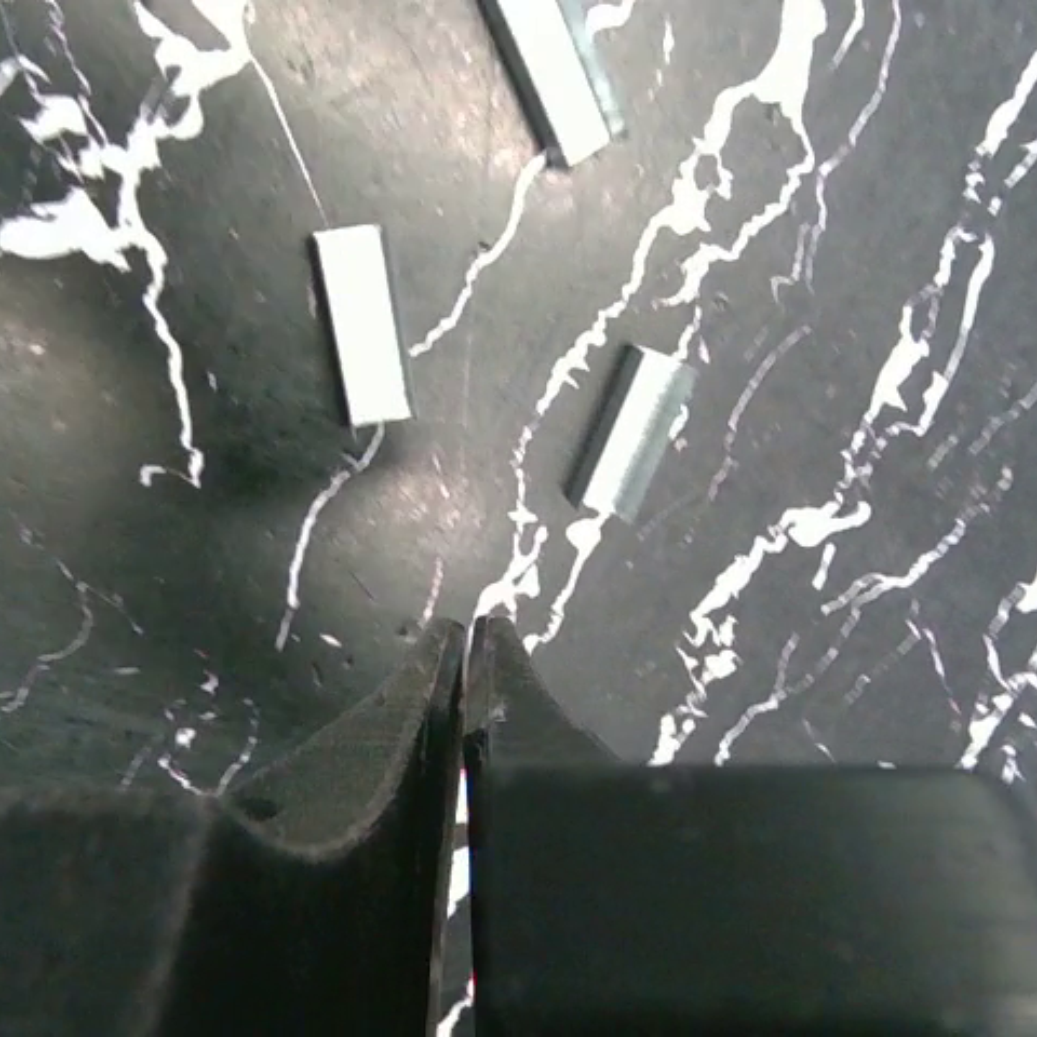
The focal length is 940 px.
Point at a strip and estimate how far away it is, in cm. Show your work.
Location: (348, 249)
Edges: (345, 227), (380, 423)
Apparent size = √((380 - 345)² + (423 - 227)²) = 199 px
Real size ≈ 3.5 cm
Depth = focal length · real size / apparent size = 940 · 3.5 / 199 = 16.5 cm
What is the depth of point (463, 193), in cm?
16.6
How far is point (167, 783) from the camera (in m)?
0.197
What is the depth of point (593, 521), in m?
0.201
